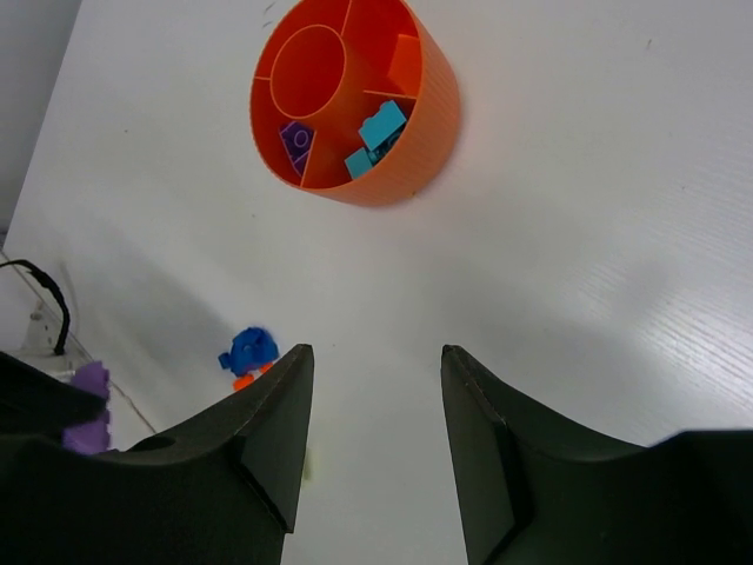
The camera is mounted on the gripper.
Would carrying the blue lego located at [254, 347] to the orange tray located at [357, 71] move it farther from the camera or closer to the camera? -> closer
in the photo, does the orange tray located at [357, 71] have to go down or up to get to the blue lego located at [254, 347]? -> down
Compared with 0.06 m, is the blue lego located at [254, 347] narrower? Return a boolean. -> true
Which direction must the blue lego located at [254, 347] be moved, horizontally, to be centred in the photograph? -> right
